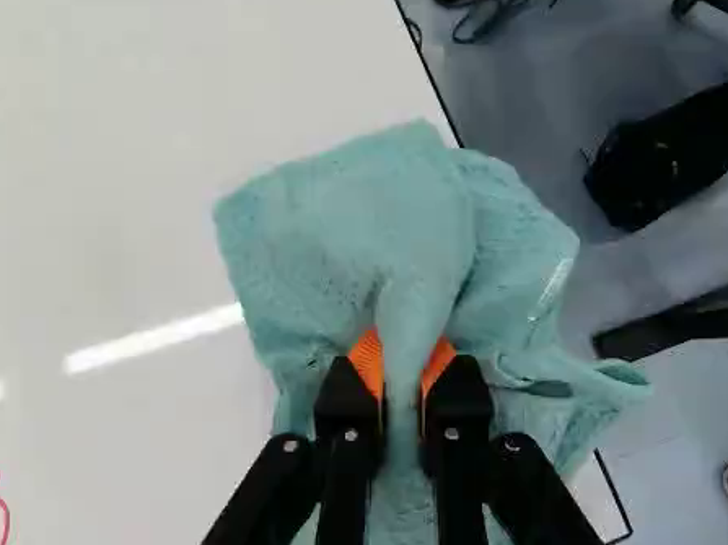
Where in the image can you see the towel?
(342, 223)

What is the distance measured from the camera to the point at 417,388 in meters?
0.13

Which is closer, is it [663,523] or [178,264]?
[178,264]

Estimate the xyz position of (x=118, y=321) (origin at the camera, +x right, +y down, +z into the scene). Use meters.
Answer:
(-0.136, 0.028, 0.228)

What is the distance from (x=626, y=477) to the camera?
2.854 ft

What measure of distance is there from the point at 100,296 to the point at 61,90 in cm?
14.0

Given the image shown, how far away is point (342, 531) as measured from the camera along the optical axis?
0.10 m

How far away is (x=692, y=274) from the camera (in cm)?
96.4

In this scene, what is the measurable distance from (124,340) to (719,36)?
166.8cm

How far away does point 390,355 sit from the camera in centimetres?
13.2

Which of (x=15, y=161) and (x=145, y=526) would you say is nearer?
(x=145, y=526)

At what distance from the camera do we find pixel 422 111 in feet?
0.78

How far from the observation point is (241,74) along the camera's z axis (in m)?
0.25

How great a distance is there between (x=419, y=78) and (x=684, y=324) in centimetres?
93.9

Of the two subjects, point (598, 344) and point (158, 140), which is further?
point (598, 344)

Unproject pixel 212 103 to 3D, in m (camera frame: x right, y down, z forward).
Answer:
(-0.092, -0.104, 0.251)

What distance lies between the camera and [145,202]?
0.791ft

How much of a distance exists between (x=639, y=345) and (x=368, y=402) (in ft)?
3.44
